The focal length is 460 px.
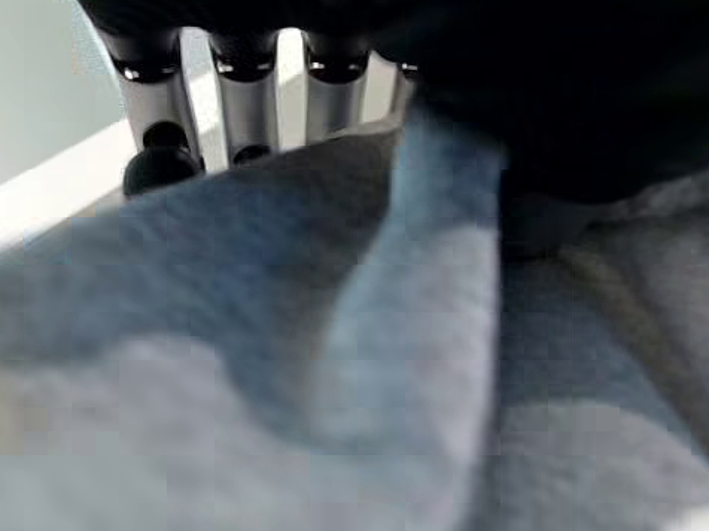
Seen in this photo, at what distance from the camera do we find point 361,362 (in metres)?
0.06

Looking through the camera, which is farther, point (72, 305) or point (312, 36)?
point (312, 36)

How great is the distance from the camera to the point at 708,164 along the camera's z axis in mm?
77

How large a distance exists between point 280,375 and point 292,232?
0.97 inches

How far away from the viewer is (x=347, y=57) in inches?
4.45

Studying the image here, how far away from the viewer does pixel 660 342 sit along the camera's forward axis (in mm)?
89

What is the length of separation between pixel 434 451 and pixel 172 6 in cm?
7.8

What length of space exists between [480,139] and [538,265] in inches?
1.13

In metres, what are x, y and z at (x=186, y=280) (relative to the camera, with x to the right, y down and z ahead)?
(-0.023, 0.002, 0.063)

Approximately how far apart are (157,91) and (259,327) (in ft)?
0.24

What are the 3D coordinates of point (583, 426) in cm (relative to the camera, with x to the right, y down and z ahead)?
(3.2, 2.3, 6.9)

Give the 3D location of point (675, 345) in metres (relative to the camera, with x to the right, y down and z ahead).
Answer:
(0.057, 0.014, 0.088)

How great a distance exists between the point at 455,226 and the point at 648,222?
0.173ft

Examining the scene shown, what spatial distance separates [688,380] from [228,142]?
0.12m

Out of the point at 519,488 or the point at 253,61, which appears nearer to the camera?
the point at 519,488

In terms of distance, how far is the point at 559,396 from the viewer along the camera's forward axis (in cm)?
7.2

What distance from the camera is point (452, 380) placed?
60mm

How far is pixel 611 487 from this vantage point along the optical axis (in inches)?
2.48

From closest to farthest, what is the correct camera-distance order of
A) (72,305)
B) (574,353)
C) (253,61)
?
(72,305), (574,353), (253,61)

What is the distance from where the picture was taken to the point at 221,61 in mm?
112

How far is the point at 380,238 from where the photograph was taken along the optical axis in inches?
2.97

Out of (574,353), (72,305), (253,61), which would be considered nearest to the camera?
(72,305)

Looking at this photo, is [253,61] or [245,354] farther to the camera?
[253,61]
